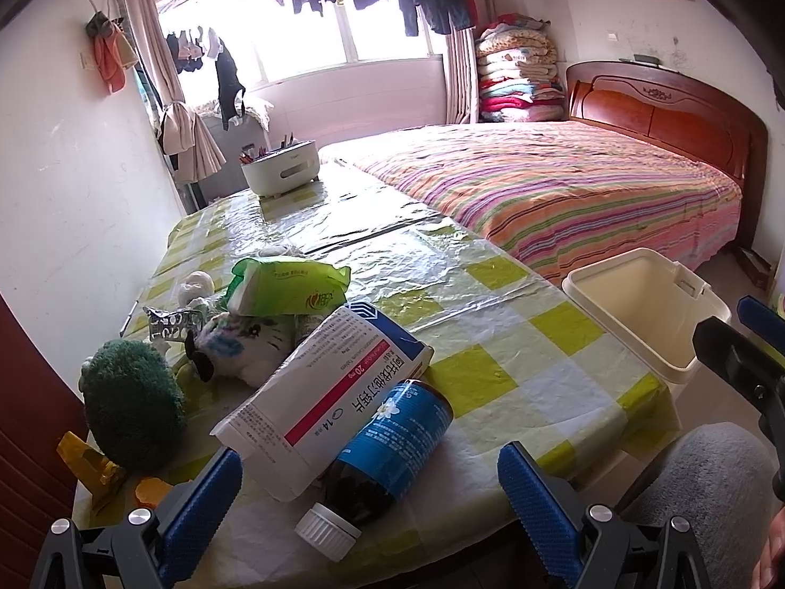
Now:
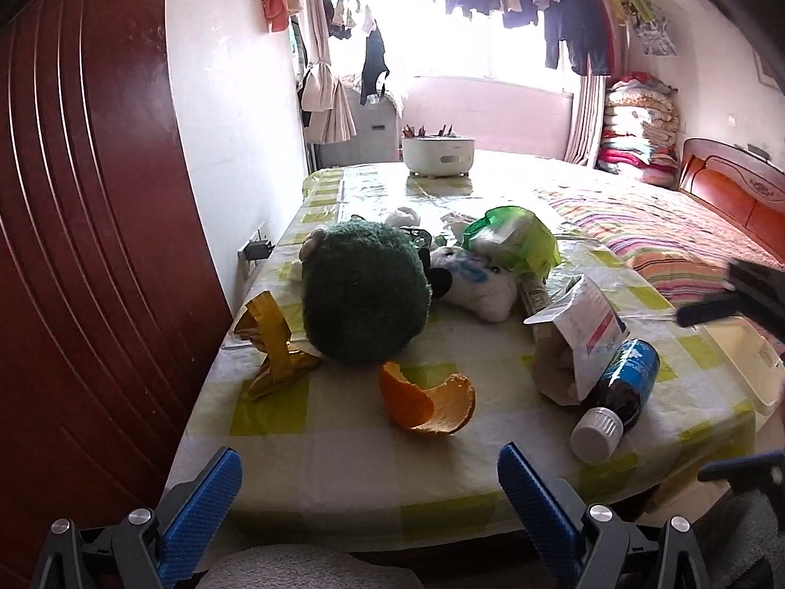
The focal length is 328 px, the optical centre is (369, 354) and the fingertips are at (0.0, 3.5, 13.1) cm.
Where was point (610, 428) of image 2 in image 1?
[323, 533]
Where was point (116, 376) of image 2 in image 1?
[22, 516]
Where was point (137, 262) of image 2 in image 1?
out of view
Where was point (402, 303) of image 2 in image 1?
[144, 423]
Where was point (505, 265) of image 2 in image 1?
[265, 320]
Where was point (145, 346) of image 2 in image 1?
[34, 484]
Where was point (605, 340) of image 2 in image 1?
[353, 397]
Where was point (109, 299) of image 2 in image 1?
out of view
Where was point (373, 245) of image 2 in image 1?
[107, 377]
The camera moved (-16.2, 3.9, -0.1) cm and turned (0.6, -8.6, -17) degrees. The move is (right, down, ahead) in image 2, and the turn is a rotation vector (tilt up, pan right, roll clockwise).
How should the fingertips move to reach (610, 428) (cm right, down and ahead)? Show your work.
Match in image 1: (323, 533)
Lens distortion: too large to triangulate
Depth ≈ 14.4 cm
Right of the camera ≈ 13.6 cm
Down from the camera ≈ 4.2 cm
From the fingertips = (right, down, depth) - fingertips = (13.6, 4.2, 14.4) - (0.0, 3.5, 13.1) = (13.6, 0.7, 1.3) cm
Between the fingers? no
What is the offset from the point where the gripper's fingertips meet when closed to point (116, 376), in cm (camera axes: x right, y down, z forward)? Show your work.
Match in image 1: (22, 516)
Lens distortion: too large to triangulate
Depth ≈ 19.7 cm
Right of the camera ≈ -19.6 cm
Down from the camera ≈ 1.7 cm
From the fingertips = (right, down, depth) - fingertips = (-19.6, 1.7, 19.7) - (0.0, 3.5, 13.1) = (-19.6, -1.8, 6.6) cm
Between the fingers? no
